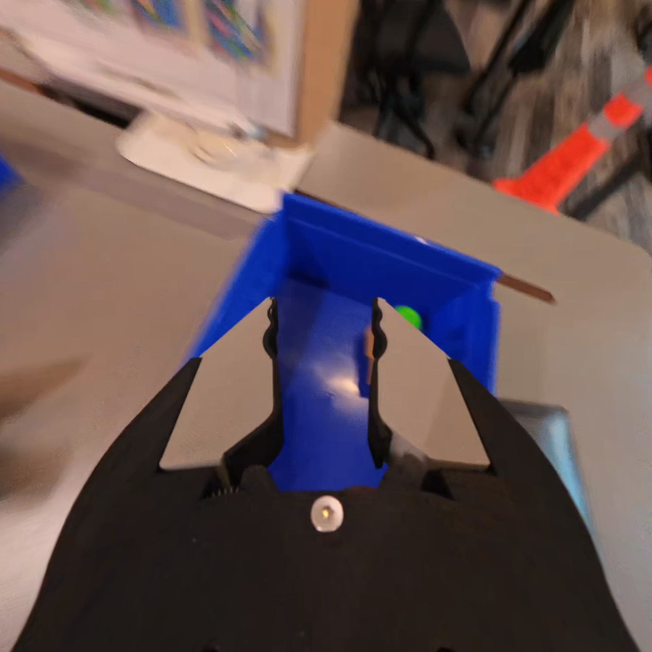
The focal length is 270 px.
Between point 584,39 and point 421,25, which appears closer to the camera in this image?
point 421,25

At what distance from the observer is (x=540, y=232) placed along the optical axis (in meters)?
0.41

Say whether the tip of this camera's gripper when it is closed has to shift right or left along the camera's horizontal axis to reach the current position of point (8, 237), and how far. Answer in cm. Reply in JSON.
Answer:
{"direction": "left", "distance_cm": 35.6}

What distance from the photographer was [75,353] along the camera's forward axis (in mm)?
274

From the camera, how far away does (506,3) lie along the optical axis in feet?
8.12

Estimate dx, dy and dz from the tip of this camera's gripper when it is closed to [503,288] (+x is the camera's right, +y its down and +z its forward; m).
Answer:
(0.240, -0.036, 0.216)

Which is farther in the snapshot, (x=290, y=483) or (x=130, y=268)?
(x=130, y=268)

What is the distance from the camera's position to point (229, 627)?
0.04 metres

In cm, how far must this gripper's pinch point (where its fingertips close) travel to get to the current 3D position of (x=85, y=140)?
45.4

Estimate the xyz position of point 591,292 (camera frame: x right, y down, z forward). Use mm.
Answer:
(374, -48, 385)

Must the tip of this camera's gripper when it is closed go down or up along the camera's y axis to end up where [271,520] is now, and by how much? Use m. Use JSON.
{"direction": "down", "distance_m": 0.049}

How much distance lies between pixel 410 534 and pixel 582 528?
0.03m

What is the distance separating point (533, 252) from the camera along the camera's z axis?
0.40 m

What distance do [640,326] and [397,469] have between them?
519 mm

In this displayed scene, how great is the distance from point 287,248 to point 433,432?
26.8 cm

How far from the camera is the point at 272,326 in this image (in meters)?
0.11

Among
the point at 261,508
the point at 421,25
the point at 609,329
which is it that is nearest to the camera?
the point at 261,508

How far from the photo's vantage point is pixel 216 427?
69mm

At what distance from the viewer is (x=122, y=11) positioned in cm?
20.6

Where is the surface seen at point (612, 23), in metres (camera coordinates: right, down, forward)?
(2.712, -2.866, 2.593)

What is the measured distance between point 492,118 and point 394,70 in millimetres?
756

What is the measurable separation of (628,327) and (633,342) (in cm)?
2.2

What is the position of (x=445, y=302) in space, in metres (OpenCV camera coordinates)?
(0.132, -0.026, 0.301)

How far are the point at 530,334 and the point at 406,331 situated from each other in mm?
332

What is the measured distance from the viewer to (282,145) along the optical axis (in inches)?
10.02

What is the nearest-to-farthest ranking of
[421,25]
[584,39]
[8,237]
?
[8,237]
[421,25]
[584,39]

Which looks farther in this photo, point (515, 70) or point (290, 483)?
point (515, 70)
